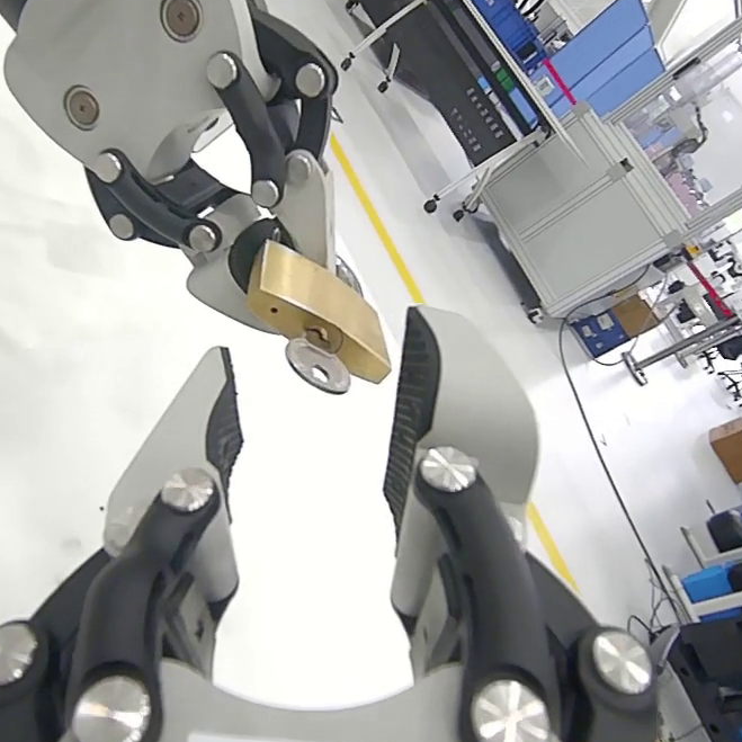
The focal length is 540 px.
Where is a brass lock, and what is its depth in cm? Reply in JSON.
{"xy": [295, 294], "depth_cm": 15.1}
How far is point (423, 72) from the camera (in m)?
2.86
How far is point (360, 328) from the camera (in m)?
0.16
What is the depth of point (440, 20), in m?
2.78
